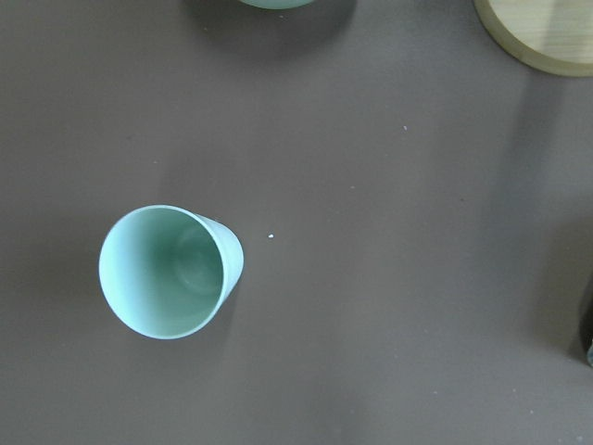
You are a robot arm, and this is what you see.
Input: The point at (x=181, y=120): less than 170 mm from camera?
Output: No.
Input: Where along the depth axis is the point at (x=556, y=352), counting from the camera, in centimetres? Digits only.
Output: 29.8
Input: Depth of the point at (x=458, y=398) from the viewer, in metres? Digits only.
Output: 0.306
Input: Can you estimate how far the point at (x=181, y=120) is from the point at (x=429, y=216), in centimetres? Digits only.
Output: 20.0
